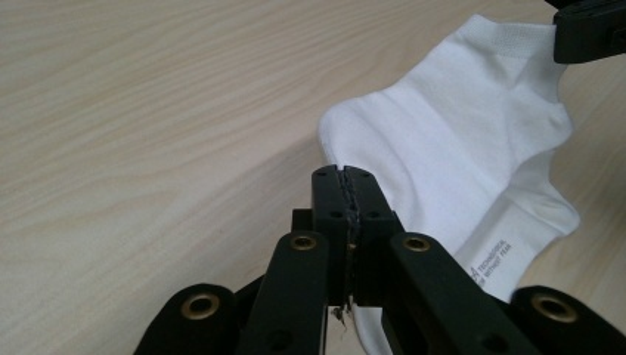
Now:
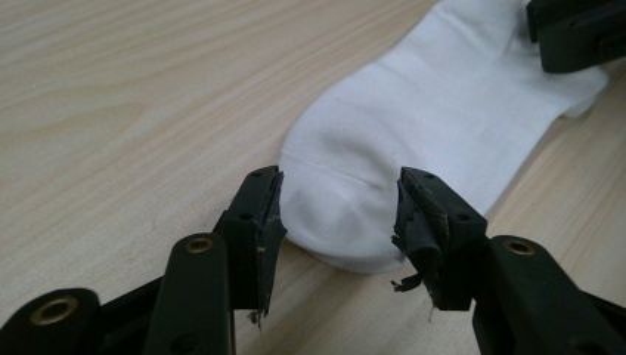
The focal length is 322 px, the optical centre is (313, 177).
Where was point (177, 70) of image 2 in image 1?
[201, 161]
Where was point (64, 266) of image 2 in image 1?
[116, 333]
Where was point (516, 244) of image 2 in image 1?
on the gripper
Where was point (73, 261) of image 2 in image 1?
[122, 328]
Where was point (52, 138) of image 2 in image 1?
[102, 221]
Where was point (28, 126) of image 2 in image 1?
[83, 210]
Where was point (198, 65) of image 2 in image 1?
[217, 157]
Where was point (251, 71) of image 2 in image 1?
[260, 163]
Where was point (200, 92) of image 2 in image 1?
[219, 182]
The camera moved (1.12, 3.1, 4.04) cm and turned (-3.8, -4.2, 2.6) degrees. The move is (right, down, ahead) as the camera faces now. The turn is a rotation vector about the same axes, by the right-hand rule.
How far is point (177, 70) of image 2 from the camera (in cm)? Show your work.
Match in image 1: (201, 161)
Lens distortion: small
Corrected for the turn = (201, 161) rotated by (3.8, 4.2, -2.6) degrees = (225, 145)
Disparity in y = 145 - 70 = 75 px
Pixels from centre = 145 - 177 = -32 px
Depth = (focal length × move down - pixels from centre × move ahead) / disparity = (322 × 3.1 - (-32) × 4.04) / 75 = (998.2 - (-129.28)) / 75 = 1127.48 / 75 = 15.0 cm
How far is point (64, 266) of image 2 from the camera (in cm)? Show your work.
Match in image 1: (116, 333)
Lens distortion: small
Corrected for the turn = (116, 333) rotated by (3.8, 4.2, -2.6) degrees = (158, 310)
Disparity in x = 158 - 64 = 94 px
Pixels from centre = 158 - 313 = -155 px
Depth = (focal length × move right - pixels from centre × move ahead) / disparity = (322 × 1.12 - (-155) × 4.04) / 94 = (360.64 - (-626.2)) / 94 = 986.84 / 94 = 10.5 cm
